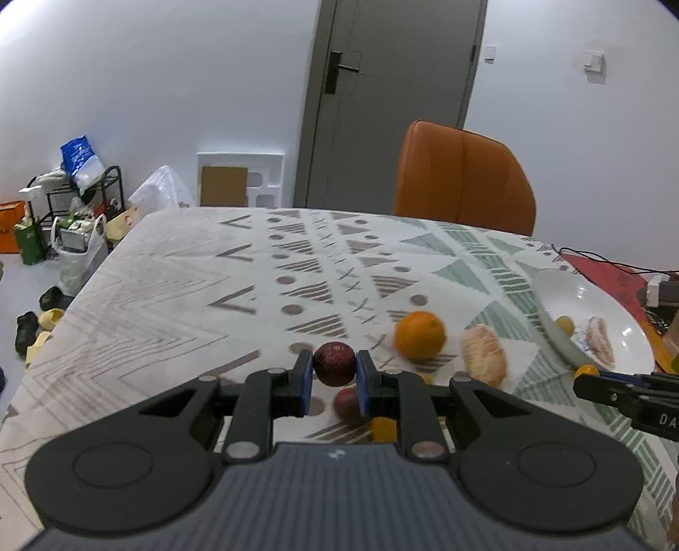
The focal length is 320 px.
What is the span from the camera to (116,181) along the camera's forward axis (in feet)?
4.40

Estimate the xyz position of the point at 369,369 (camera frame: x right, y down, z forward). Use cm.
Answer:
(1.3, 3.3, 11.8)

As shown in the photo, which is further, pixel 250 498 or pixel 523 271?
pixel 523 271

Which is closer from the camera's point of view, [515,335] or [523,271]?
[515,335]

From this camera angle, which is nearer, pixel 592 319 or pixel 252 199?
pixel 592 319

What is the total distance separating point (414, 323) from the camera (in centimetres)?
23.7

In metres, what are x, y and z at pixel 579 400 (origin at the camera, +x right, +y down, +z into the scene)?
(0.229, 0.111, 0.217)

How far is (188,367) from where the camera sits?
199 mm

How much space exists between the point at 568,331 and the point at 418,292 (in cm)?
17.8

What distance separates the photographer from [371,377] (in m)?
0.11

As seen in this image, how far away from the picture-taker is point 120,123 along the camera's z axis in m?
1.20

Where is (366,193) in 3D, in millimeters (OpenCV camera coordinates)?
(163, -493, 1675)

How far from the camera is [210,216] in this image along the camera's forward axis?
40.5 cm

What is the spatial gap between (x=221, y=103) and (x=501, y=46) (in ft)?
4.71

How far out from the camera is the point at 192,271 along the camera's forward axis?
295mm

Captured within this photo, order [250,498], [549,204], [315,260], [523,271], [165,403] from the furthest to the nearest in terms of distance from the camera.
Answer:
[549,204] → [523,271] → [315,260] → [165,403] → [250,498]

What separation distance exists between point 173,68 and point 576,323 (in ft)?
5.73

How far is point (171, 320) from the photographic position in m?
0.23

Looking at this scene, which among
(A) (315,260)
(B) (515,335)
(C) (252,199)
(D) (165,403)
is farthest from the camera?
(C) (252,199)

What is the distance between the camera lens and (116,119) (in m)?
1.18

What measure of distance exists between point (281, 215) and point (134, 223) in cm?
132.5

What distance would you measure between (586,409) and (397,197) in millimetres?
539

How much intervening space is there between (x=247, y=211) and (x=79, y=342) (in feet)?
0.96
